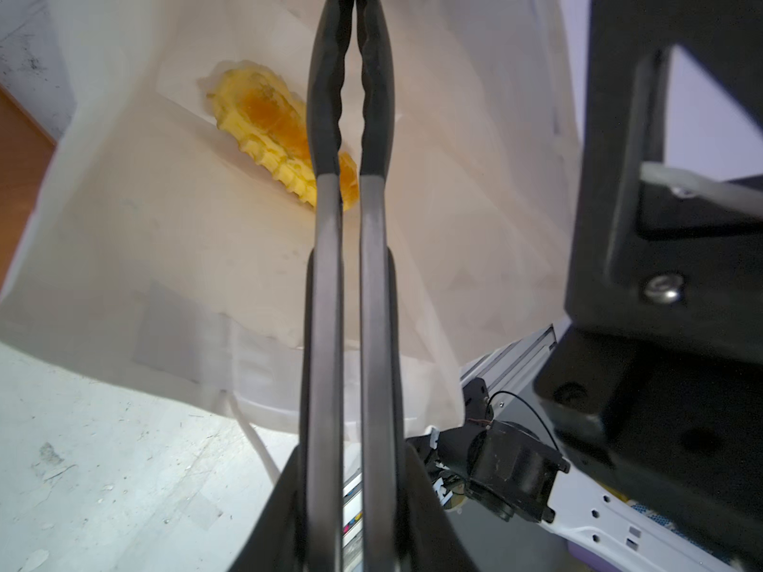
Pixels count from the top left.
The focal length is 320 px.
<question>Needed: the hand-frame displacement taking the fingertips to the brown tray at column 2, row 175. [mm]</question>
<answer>248 millimeters to the left / 48 millimeters up / 178 millimeters forward</answer>
